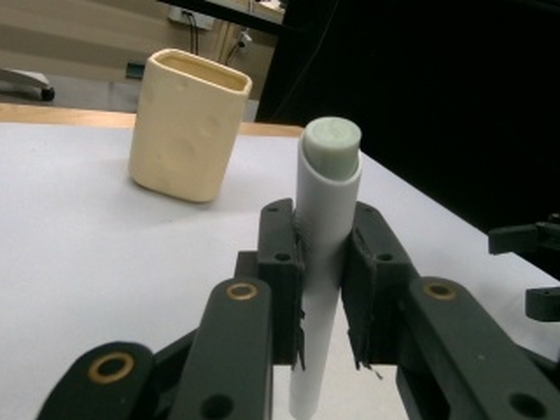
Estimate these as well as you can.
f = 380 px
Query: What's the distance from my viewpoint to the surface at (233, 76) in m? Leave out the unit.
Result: 0.353
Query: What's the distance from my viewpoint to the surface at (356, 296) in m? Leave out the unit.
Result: 0.087
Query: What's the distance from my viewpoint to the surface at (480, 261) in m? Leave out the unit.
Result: 0.456
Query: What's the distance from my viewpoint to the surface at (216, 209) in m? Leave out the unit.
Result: 0.353
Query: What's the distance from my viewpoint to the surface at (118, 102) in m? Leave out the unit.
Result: 2.116
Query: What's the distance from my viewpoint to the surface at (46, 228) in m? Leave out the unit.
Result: 0.258
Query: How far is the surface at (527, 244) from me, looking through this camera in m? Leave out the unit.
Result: 0.344
